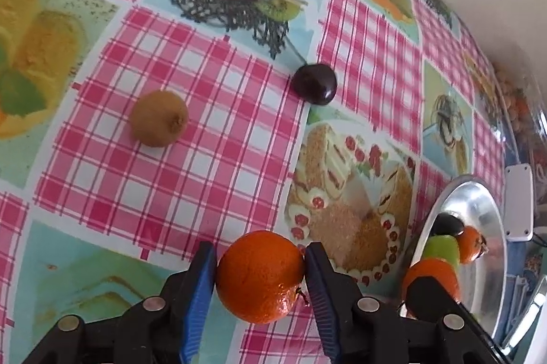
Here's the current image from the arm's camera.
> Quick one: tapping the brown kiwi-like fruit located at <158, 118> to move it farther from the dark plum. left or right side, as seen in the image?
right
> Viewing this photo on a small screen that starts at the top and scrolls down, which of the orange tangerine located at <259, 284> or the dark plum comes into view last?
the orange tangerine
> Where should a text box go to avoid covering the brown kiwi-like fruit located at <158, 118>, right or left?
right
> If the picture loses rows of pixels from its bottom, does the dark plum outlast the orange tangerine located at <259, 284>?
yes
